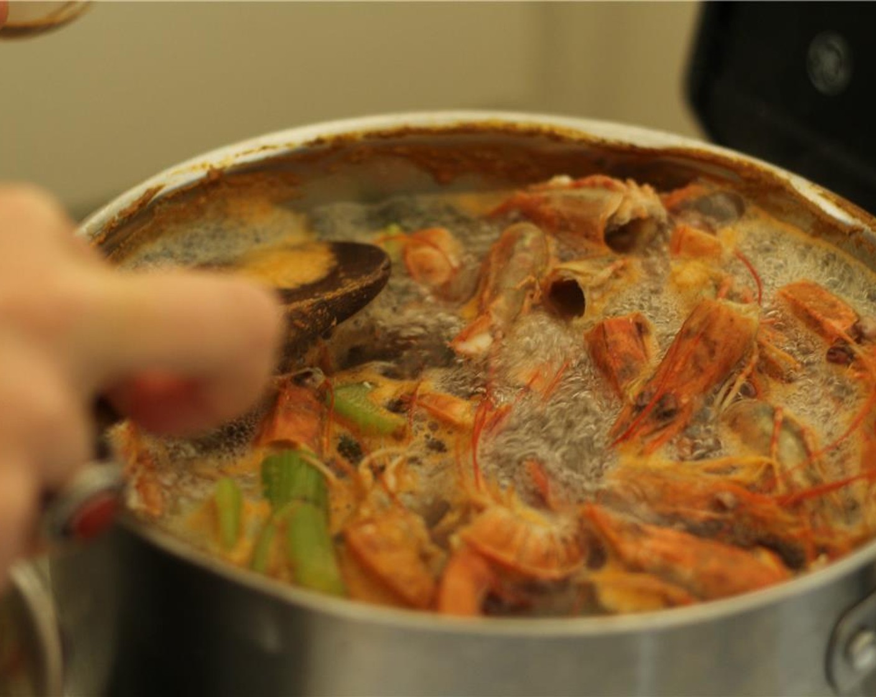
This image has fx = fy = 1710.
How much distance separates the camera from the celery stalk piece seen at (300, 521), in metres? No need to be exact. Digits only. 0.47
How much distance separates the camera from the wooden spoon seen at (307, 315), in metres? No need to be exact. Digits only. 0.54
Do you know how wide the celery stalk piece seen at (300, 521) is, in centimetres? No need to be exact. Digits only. 2
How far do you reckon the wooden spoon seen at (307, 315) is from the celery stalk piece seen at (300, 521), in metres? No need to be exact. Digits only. 0.09
